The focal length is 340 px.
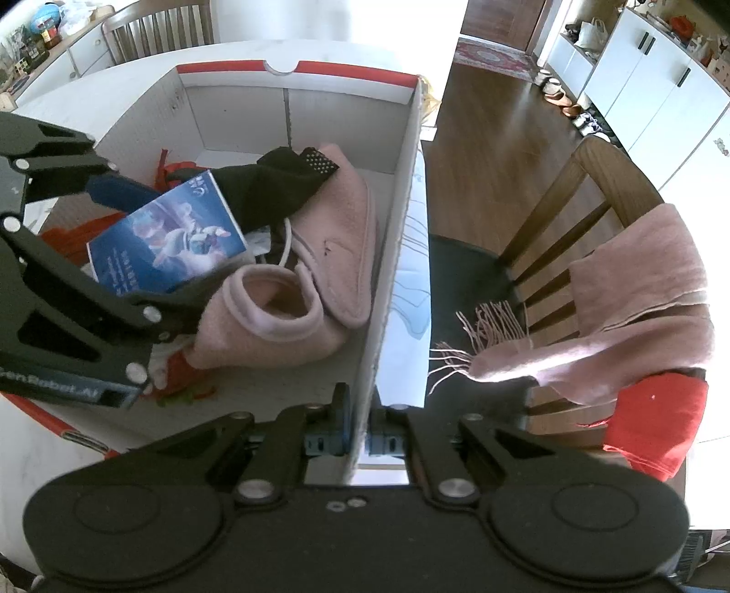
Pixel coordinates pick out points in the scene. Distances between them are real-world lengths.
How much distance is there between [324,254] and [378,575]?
0.578 ft

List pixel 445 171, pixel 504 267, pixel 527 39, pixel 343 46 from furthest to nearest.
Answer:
1. pixel 527 39
2. pixel 445 171
3. pixel 504 267
4. pixel 343 46

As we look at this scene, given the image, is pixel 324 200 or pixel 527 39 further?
pixel 527 39

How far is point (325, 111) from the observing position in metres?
0.246

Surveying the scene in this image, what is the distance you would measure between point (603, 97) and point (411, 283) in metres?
2.099

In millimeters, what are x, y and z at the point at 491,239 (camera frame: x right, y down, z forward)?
(477, -245, 1184)

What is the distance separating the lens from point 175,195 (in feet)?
0.415

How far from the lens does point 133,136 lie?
0.175 m

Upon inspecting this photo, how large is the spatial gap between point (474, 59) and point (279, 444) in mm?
2687

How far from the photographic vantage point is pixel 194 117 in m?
0.246

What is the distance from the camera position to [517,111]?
1.624 m

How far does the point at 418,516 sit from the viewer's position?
0.154ft

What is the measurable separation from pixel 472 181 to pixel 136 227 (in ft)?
4.592

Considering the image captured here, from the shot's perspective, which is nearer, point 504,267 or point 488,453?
point 488,453

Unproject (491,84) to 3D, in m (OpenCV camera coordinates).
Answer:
(0.828, -1.426, 1.734)

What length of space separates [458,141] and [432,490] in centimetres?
164.6

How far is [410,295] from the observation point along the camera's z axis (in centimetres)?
26.0

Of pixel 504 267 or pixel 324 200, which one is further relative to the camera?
pixel 504 267

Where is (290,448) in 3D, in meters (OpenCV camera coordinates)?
(-0.017, 0.033, 0.071)

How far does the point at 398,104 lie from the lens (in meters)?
0.233

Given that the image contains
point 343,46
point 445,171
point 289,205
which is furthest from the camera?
point 445,171

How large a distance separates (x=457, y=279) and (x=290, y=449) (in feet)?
1.984

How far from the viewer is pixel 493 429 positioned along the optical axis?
0.079 m
